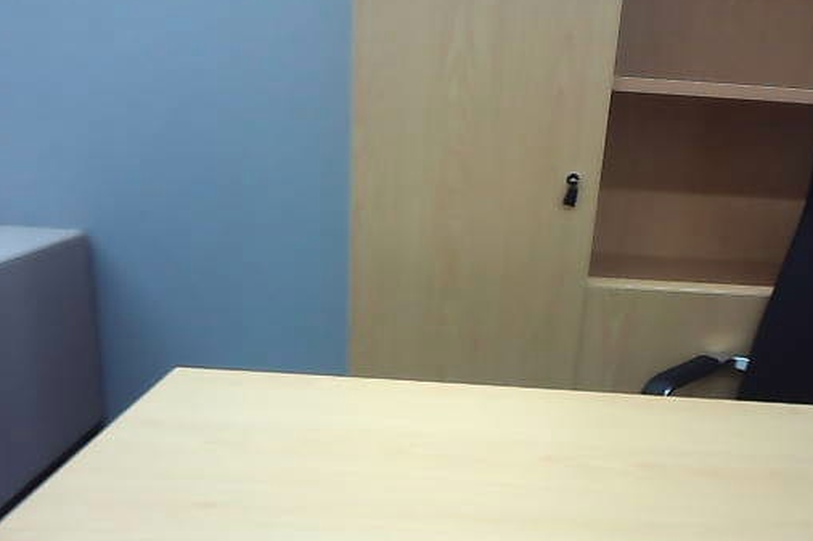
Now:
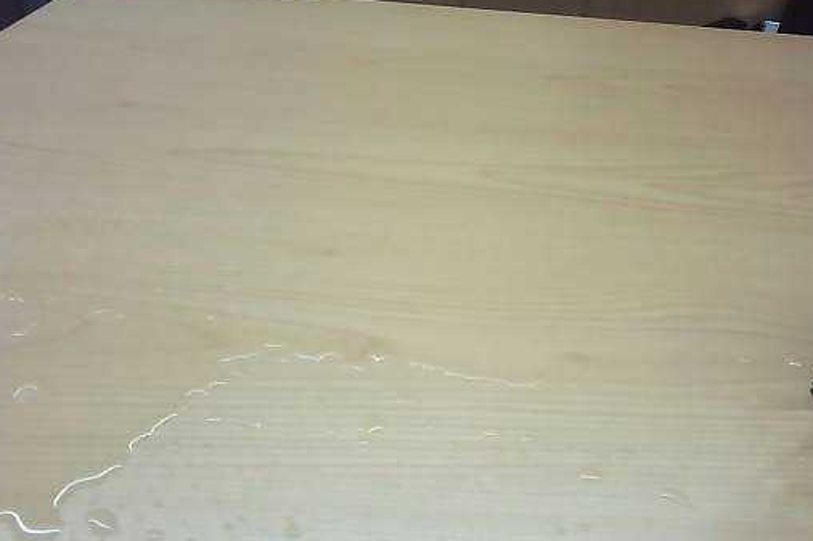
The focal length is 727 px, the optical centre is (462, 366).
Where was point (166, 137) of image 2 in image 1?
[235, 538]
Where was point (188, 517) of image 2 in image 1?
out of view
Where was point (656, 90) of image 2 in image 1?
[632, 470]
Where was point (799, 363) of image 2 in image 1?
out of view
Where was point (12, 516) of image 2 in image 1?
out of view
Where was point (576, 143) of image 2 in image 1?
[564, 532]
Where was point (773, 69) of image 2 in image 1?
[731, 443]
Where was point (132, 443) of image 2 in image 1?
out of view
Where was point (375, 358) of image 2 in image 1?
out of view
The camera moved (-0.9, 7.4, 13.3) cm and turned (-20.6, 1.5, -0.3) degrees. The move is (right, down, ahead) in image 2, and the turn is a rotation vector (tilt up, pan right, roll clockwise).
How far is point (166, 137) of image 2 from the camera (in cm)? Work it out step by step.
In image 1: (235, 538)
Lens distortion: small
Without the rotation = (235, 538) rotated by (20.6, -1.5, 0.3) degrees = (218, 272)
Parallax in y = 272 - 137 = 135 px
Pixels from centre = 272 - 366 = -94 px
Depth = (focal length × move down - pixels from centre × move ahead) / parallax = (727 × 7.4 - (-94) × 13.3) / 135 = (5379.8 - (-1250.2)) / 135 = 6630 / 135 = 49.1 cm
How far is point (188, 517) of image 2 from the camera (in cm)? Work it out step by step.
In image 1: out of view, so can't triangulate
Depth by eye ≈ 25.2 cm
